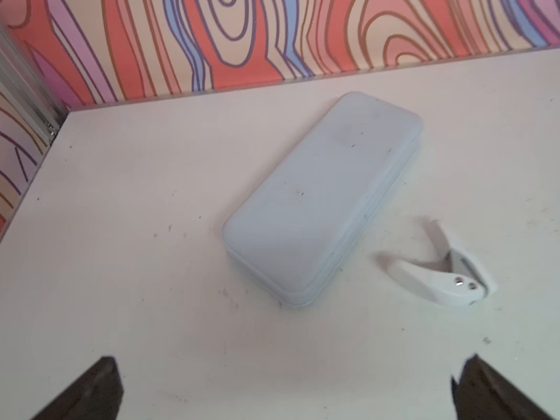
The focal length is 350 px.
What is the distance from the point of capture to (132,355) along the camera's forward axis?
27.0 cm

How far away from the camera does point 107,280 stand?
0.309 metres

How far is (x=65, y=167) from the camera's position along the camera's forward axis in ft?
1.300

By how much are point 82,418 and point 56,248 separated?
1.001 ft

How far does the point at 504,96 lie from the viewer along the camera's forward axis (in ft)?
1.169

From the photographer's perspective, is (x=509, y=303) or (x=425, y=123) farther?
(x=425, y=123)

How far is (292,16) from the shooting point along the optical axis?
39.5cm

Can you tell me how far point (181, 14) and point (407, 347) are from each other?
0.391m

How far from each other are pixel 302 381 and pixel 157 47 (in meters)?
0.384

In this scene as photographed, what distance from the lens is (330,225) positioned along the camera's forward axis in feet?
0.884

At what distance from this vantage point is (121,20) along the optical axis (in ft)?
1.310

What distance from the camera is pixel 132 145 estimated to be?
40.2cm

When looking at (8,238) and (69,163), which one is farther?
(69,163)

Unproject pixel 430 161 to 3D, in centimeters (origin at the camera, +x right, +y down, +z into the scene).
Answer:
(14.3, -4.4, 32.5)

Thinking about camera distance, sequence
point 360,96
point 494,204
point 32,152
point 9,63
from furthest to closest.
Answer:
point 32,152 → point 9,63 → point 360,96 → point 494,204

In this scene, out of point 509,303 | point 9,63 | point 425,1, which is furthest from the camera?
point 9,63

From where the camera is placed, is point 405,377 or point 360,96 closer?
point 405,377

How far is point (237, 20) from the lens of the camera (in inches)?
15.69

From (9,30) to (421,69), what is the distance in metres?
0.492

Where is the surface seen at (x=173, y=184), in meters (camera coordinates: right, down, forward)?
(-0.108, -0.025, 0.359)

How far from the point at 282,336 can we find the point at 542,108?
329 millimetres

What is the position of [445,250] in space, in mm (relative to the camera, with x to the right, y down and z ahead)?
(124, 27, 261)

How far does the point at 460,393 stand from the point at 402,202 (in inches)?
8.79
